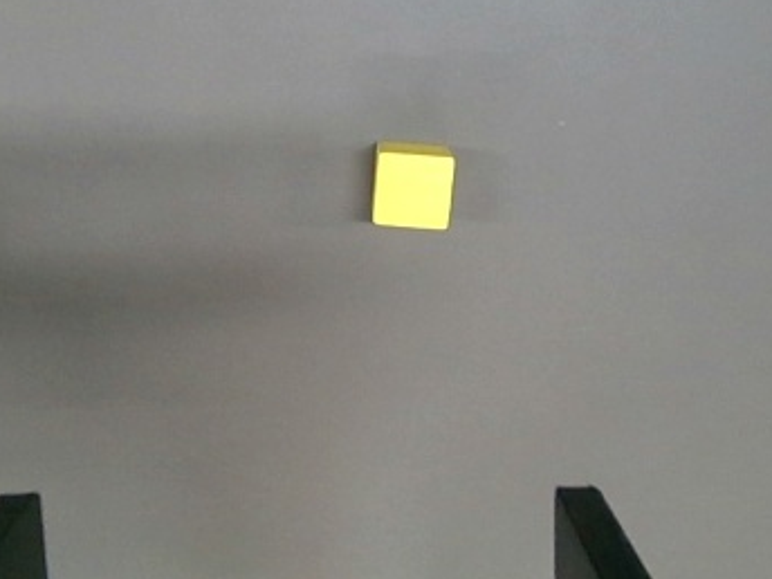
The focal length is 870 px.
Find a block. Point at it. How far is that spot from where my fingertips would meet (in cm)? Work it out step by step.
Where the fingertips would meet: pixel (300, 506), depth ≈ 16.4 cm
Block: pixel (414, 189), depth ≈ 56.5 cm
Ahead = object depth − fingertip depth = 56.5 − 16.4 = 40.1 cm
Right of the fingertips ≈ 4.7 cm
Down from the fingertips ≈ -6.0 cm
Distance = √(ahead² + right² + down²) = √(40.1² + 4.7² + (-6.0)²) = 40.8 cm
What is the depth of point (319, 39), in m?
0.594
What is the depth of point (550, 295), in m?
0.631
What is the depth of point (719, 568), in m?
0.677
